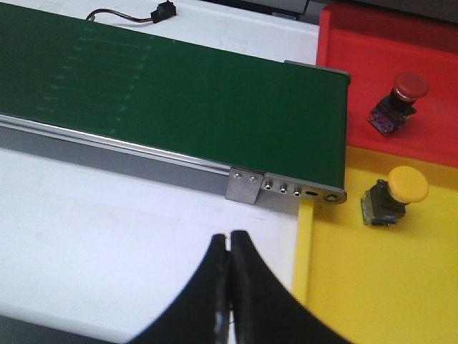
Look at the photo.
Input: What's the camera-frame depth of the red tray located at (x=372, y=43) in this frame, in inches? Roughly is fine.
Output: Maybe 21 inches.
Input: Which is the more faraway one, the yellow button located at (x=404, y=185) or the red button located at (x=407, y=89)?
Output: The red button, I'd say.
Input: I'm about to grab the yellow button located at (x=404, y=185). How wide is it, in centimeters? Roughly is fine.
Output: Close to 4 centimeters.
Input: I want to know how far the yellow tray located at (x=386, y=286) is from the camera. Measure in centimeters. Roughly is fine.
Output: Somewhere near 36 centimeters.
